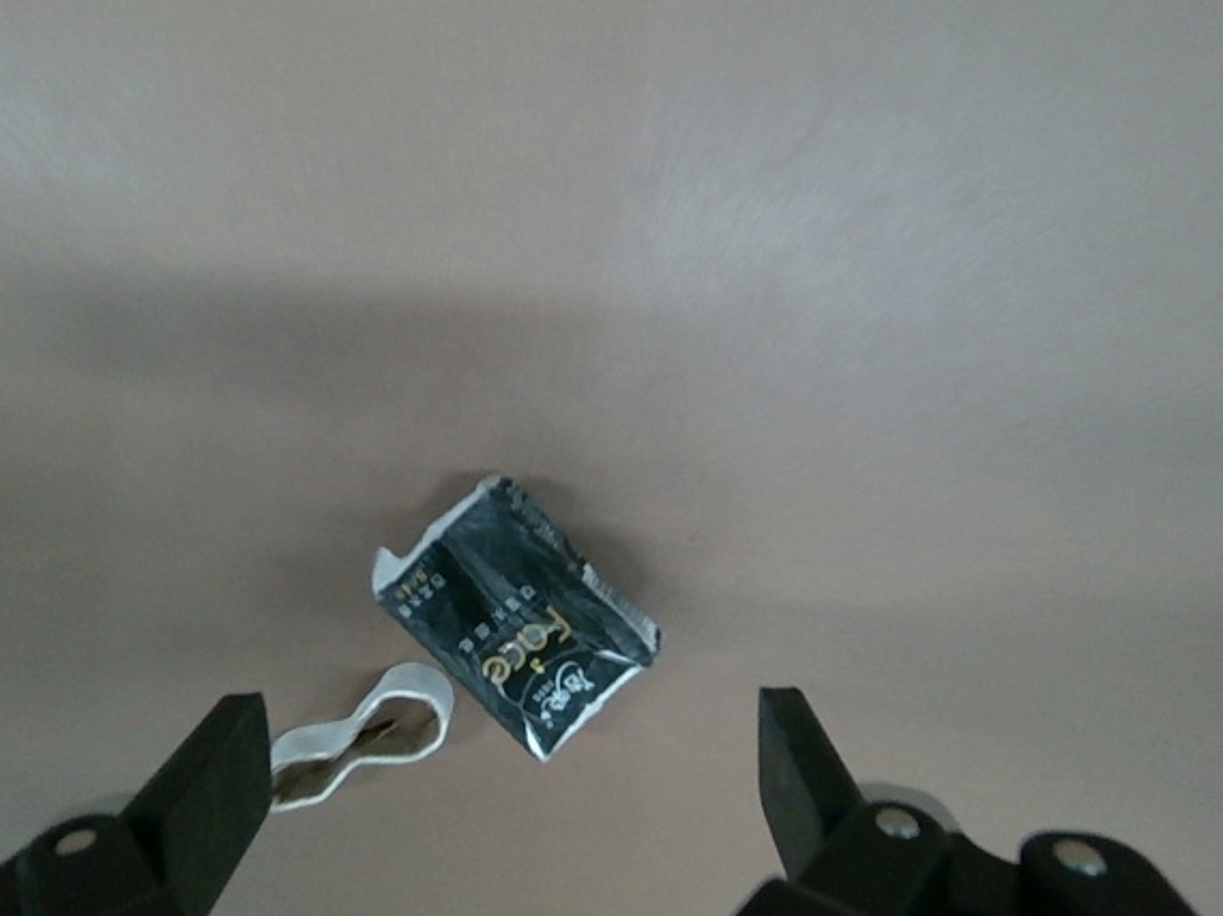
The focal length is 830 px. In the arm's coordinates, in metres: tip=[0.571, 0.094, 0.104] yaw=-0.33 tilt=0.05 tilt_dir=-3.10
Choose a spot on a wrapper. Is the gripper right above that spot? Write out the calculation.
Wrapper: at (516, 618)
Going straight down, the gripper lands at: (540, 584)
Gap right in the image: about -0.008 m
Gap up in the image: about -0.009 m
Image right, in the arm's axes = (cos(yaw), sin(yaw)) = (cos(-0.33), sin(-0.33)) = (0.946, -0.324)
Image up, in the arm's axes = (-sin(yaw), cos(yaw)) = (0.324, 0.946)
Move = gap right * image right + gap up * image up = -0.008 * (0.946, -0.324) + (-0.009) * (0.324, 0.946) = (-0.010, -0.006) m
Target = tip + move = (0.571, 0.094) + (-0.010, -0.006) = (0.561, 0.088) m
Length of the move = sqrt((-0.010)^2 + (-0.006)^2) = 0.012 m
Lined up (within 0.02 m)? 0.012 < 0.02, so yes
